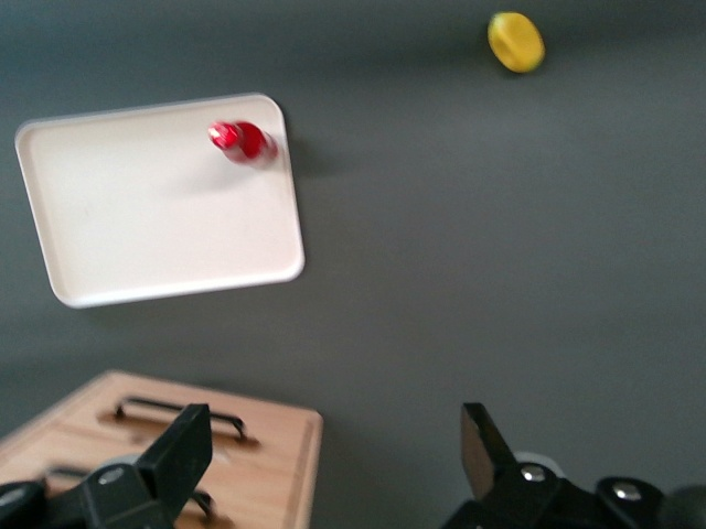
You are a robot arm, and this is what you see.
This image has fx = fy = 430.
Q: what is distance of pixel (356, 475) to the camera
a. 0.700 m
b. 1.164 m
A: a
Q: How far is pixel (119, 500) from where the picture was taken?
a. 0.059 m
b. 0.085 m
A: b
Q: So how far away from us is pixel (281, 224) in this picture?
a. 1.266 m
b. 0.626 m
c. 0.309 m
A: b
